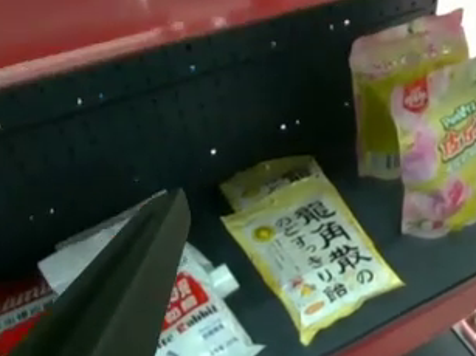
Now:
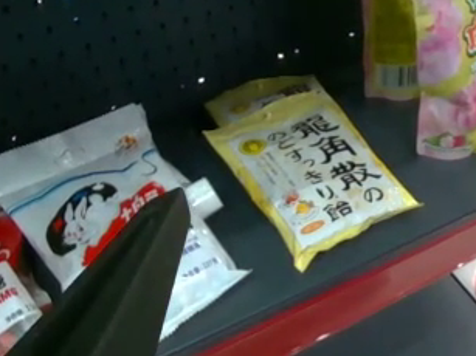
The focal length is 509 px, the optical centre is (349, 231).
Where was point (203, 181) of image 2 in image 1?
[223, 266]
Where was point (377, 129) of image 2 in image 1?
[368, 208]
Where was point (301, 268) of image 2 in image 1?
[306, 343]
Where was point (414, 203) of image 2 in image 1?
[399, 283]
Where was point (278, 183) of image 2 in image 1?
[285, 268]
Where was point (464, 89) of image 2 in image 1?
[440, 187]
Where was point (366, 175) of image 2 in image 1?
[359, 258]
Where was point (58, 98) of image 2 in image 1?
[98, 191]
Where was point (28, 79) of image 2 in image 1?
[75, 180]
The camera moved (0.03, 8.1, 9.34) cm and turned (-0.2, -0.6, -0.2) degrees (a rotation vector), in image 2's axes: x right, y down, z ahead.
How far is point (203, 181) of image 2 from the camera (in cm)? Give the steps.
Same point in image 1: (223, 266)
Lens distortion: small
Corrected for the turn = (223, 266) rotated by (0.2, 0.6, 0.2) degrees = (229, 264)
Shift in y = 264 − 181 = 83 px
Pixels from centre = 264 − 231 = 33 px
Depth = (focal length × move down − pixels from centre × move ahead) ÷ shift = (509 × 8.1 − 33 × 9.34) ÷ 83 = (4122.9 − 308.22) ÷ 83 = 3814.68 ÷ 83 = 46.0 cm
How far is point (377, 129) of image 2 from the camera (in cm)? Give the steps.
Same point in image 1: (368, 208)
Lens distortion: small
Corrected for the turn = (368, 208) rotated by (0.2, 0.6, 0.2) degrees = (373, 206)
Shift in y = 206 − 129 = 77 px
Pixels from centre = 206 − 231 = -25 px
Depth = (focal length × move down − pixels from centre × move ahead) ÷ shift = (509 × 8.1 − (-25) × 9.34) ÷ 77 = (4122.9 − (-233.5)) ÷ 77 = 4356.4 ÷ 77 = 56.6 cm
